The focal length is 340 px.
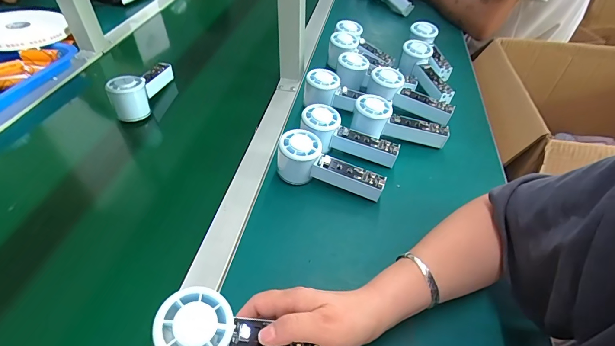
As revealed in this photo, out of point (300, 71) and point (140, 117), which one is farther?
point (300, 71)

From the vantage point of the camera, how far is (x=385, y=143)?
1.647 feet

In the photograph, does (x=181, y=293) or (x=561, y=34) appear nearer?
(x=181, y=293)

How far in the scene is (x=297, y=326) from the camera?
0.270 m

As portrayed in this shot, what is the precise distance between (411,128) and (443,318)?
0.289 m

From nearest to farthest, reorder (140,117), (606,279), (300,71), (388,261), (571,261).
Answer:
1. (606,279)
2. (571,261)
3. (388,261)
4. (140,117)
5. (300,71)

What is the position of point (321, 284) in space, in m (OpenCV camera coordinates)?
(0.016, 0.128, 0.385)

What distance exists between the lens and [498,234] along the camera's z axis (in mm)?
352

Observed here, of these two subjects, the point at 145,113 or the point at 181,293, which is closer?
the point at 181,293

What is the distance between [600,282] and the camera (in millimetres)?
232

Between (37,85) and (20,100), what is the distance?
0.042m

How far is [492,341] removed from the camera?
34.1 cm

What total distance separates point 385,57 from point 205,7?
3.635 feet

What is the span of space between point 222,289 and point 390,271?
0.622 feet

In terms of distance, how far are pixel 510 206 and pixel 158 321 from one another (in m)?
0.340

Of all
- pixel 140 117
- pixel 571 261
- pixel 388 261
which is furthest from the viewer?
pixel 140 117

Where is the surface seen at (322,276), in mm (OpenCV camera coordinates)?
(18, 119, 389)

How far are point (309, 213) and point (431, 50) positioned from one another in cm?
45.3

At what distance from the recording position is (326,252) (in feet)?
1.340

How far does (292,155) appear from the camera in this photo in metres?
0.441

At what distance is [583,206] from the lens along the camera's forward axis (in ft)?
0.850

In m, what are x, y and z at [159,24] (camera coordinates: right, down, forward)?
(-0.442, -0.443, 1.005)

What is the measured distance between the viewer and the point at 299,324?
0.270 meters
